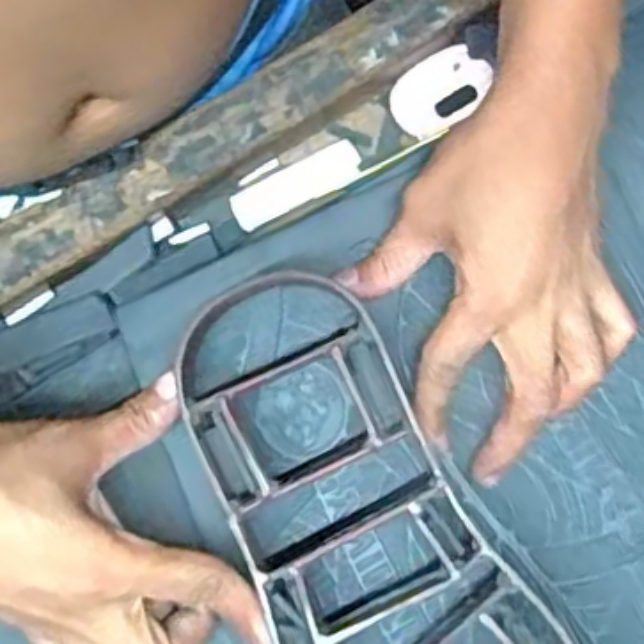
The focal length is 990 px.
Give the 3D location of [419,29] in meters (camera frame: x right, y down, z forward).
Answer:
(0.052, -0.156, 0.505)

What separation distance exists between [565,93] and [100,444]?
240 millimetres

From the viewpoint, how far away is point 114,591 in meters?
0.409

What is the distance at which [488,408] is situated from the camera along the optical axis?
1.486 ft

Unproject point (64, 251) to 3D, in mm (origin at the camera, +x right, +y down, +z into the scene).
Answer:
(-128, -38, 509)

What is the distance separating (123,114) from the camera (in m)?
0.429

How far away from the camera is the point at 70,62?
380mm

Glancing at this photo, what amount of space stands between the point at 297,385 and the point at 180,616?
0.352 feet

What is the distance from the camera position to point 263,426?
461 millimetres

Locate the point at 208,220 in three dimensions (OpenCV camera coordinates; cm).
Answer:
(-5.9, -5.5, 52.7)

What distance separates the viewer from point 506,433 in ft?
1.396

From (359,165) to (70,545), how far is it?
0.242m

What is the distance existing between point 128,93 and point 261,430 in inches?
6.35

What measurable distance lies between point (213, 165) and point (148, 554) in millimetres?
195

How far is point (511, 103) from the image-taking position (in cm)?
40.0

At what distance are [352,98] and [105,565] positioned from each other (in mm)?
268

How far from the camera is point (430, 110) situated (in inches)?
20.67

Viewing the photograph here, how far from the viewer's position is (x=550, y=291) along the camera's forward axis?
0.414 meters
